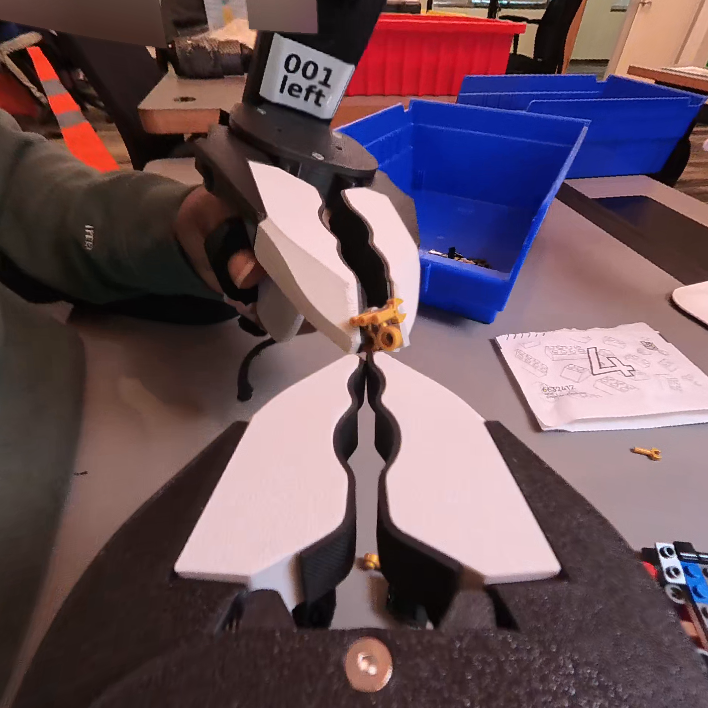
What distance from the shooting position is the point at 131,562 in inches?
2.52

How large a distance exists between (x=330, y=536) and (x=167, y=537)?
0.03 m

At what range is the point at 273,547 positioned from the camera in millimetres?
66

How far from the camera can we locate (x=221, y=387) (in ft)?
0.91

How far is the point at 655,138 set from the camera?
598 mm

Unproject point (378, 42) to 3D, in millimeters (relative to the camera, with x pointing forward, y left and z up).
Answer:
(705, -41, 510)

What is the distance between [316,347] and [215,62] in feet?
2.67

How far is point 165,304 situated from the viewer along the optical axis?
346 millimetres

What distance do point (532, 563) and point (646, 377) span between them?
0.27 meters

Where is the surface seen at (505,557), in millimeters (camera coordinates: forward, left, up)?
(63, -25, -34)

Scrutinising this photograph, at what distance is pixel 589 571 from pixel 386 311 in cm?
8.5

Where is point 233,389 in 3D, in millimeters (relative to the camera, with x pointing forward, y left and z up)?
(276, 82, -26)

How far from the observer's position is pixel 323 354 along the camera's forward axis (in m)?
0.30

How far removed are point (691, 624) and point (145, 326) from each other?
1.237 feet

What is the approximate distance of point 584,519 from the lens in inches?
2.71

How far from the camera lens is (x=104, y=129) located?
11.304 feet

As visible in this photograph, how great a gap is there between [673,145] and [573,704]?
0.81 m

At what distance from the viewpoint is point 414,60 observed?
2.386ft
